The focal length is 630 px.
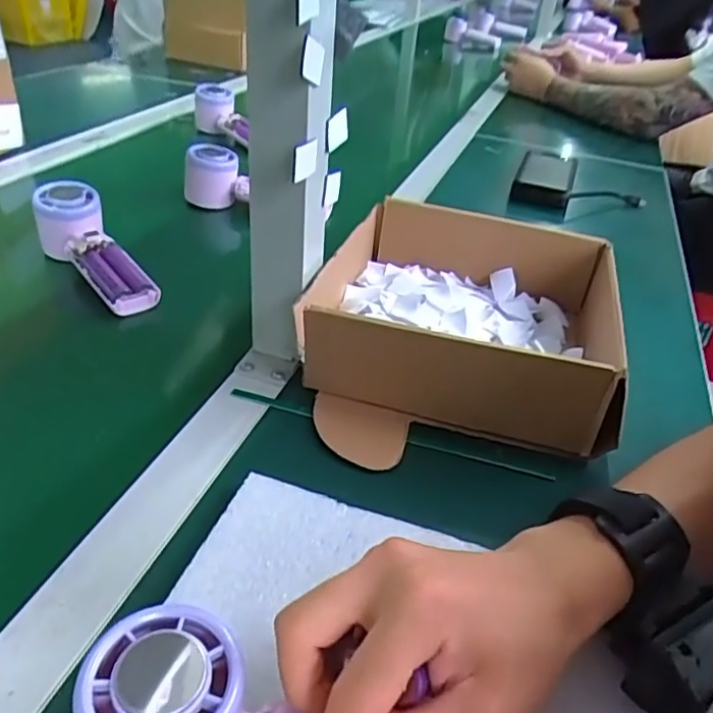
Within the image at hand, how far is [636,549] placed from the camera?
274 mm

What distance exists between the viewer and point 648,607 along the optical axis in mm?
271

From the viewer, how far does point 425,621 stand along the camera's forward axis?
0.208 metres

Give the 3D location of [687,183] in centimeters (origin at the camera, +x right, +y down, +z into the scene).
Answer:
(72.1, -37.7, 136.4)

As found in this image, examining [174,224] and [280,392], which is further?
[174,224]

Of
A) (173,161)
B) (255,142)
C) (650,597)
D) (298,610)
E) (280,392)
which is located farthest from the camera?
(173,161)

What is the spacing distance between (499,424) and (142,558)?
23.0 centimetres

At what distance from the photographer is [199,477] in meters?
0.375

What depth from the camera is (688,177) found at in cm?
139.4

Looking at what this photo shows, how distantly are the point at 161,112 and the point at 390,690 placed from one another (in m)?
0.912

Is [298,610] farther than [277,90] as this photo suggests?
No

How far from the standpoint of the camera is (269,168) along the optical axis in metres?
0.398

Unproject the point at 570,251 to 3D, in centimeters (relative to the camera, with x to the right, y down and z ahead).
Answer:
(18.6, -9.1, 54.2)

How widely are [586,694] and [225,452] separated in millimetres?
235

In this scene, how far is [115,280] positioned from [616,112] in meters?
1.000

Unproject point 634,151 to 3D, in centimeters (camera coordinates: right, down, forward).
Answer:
(44.4, -32.8, 100.0)

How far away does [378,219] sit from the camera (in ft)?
1.816

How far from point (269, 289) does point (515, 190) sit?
0.463 metres

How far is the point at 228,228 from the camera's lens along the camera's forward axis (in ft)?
2.358

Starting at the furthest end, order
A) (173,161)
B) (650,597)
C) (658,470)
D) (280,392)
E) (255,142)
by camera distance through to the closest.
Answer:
(173,161) → (280,392) → (255,142) → (658,470) → (650,597)

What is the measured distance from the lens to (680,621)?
0.273 m

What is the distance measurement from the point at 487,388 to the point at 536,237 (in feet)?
0.686

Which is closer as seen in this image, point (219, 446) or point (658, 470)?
point (658, 470)
